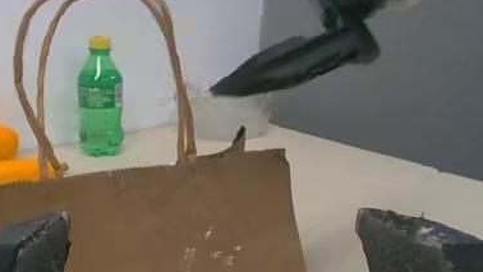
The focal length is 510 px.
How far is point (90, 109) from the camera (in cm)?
68.7
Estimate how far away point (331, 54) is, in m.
0.239
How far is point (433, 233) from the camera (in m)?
0.080
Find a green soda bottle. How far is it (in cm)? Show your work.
Pixel: (101, 133)
Edge pixels: (99, 37), (102, 154)
Size in pixels = √((102 - 99)² + (154 - 37)²) = 117 px
True size ≈ 16.0 cm
Depth = focal length × true size / size in pixels = 510 × 16.0 / 117 = 69.7 cm
